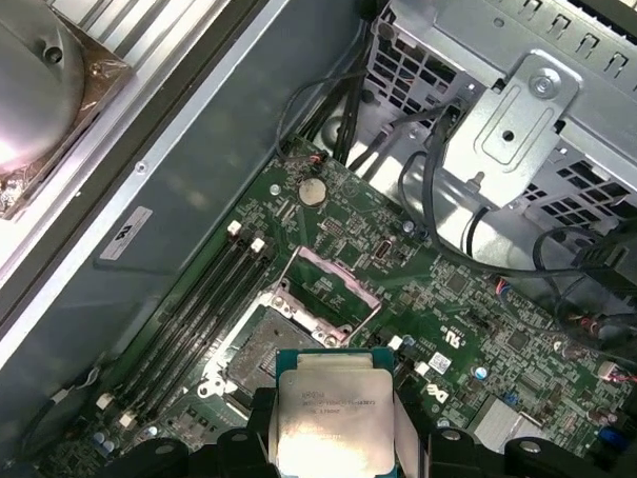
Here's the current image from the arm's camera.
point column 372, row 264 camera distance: 30.2 centimeters
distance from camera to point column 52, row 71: 30.0 centimeters
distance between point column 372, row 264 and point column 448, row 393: 10.5 centimeters
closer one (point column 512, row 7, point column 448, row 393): point column 512, row 7
